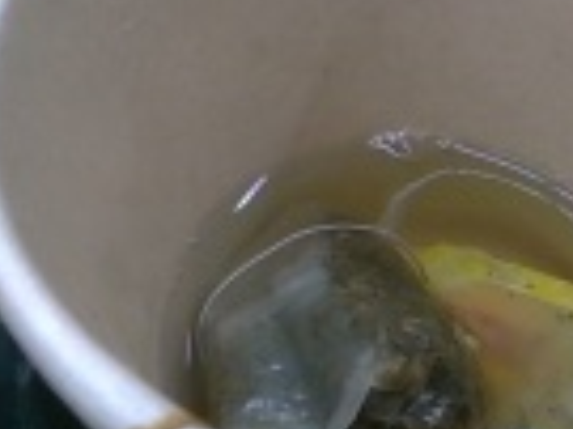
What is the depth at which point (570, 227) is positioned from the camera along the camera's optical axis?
12.5cm

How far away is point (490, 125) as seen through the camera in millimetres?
126

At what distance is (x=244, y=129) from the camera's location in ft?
0.383

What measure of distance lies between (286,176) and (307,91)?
0.048 feet

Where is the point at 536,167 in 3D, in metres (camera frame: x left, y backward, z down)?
(-0.035, -0.128, -0.007)

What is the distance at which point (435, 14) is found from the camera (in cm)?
11.2

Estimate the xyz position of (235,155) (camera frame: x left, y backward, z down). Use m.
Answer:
(0.006, -0.118, -0.008)

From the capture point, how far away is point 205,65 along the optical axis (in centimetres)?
10.1

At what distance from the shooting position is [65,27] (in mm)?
80

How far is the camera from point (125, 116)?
3.58 inches

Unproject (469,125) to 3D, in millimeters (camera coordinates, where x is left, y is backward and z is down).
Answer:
(-26, -128, -13)

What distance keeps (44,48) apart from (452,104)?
6.5 cm

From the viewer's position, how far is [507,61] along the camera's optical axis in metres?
0.115

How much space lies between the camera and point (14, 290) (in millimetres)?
58
